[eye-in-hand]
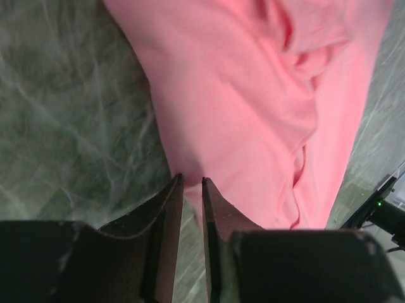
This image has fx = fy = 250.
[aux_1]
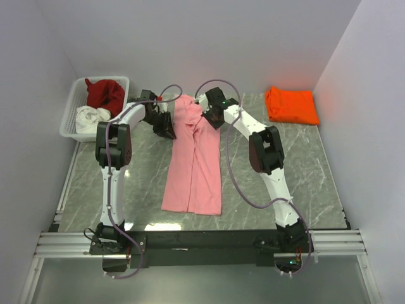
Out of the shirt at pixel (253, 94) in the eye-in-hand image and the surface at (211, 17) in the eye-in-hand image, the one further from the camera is the shirt at pixel (253, 94) in the eye-in-hand image.
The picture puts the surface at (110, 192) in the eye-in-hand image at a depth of 12.8 centimetres.
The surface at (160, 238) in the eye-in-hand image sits 7.5 centimetres from the camera.
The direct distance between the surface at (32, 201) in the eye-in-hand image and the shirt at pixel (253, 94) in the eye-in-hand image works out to 12.6 centimetres.
